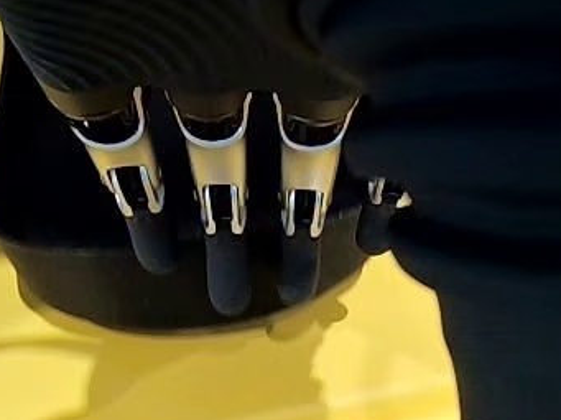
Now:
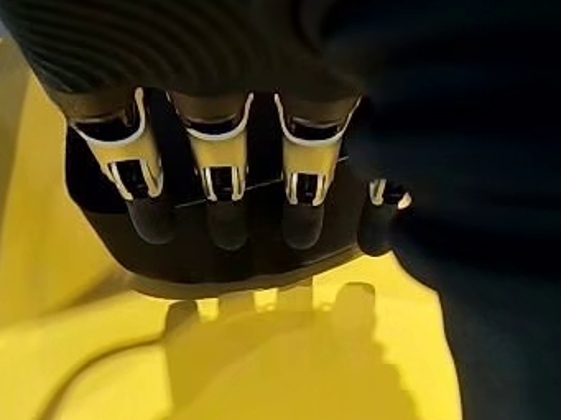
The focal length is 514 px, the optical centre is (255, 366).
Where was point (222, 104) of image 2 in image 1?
on the gripper
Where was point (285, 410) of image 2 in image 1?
[163, 375]
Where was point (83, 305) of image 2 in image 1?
out of view
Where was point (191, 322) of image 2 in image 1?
hidden
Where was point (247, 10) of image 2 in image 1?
on the gripper
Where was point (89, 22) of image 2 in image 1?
on the gripper
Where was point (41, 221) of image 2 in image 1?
out of view
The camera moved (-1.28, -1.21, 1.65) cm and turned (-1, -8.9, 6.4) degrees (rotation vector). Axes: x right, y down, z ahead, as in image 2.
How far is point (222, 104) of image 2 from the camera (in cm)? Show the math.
In image 1: it moves with the camera, so can't triangulate
Depth by eye ≈ 11.2 cm
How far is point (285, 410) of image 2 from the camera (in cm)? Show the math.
In image 1: (163, 375)
Lens distortion: small
Corrected for the turn = (163, 375) rotated by (1, 8.9, -6.4) degrees = (245, 372)
Disparity in x = 245 − 285 = -40 px
Pixels from centre = 245 − 255 = -10 px
Depth = (focal length × move right − pixels from centre × move ahead) ÷ disparity = (514 × (-1.28) − (-10) × 1.65) ÷ (-40) = (-657.92 − (-16.5)) ÷ (-40) = -641.42 ÷ (-40) = 16.0 cm
